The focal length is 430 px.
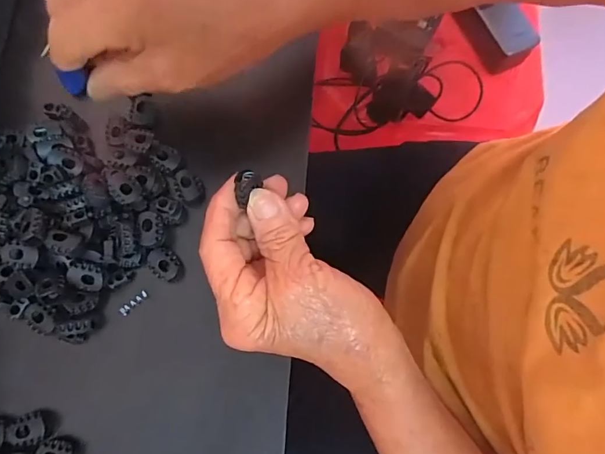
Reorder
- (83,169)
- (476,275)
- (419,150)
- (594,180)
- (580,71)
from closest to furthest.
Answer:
(594,180) < (83,169) < (476,275) < (419,150) < (580,71)

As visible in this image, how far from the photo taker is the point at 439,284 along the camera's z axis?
31.8cm

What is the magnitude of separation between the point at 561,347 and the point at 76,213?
10.85 inches

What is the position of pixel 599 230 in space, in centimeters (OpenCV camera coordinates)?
(14.2, 0.2, 22.1)

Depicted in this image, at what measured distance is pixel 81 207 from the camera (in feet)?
0.83

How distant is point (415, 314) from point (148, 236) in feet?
0.66

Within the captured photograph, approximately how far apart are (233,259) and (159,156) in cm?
11.1

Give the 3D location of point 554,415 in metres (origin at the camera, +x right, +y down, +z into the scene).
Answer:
(0.122, 0.092, 0.220)

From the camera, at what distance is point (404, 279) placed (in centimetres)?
35.0

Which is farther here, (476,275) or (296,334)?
(476,275)

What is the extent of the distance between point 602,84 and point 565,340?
0.52 metres

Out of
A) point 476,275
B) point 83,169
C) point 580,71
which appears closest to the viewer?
point 83,169

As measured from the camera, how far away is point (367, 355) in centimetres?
21.0

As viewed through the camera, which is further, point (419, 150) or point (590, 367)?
point (419, 150)

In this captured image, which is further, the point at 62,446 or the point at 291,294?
the point at 62,446

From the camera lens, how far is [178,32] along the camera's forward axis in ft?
0.65

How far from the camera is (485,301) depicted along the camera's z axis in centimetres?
28.6

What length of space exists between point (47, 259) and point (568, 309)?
288mm

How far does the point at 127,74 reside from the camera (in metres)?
0.22

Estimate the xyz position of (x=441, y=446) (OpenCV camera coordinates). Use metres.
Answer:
(0.070, 0.112, 0.225)

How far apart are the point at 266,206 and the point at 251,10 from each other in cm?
9.6

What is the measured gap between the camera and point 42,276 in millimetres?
246

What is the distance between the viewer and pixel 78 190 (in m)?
0.26
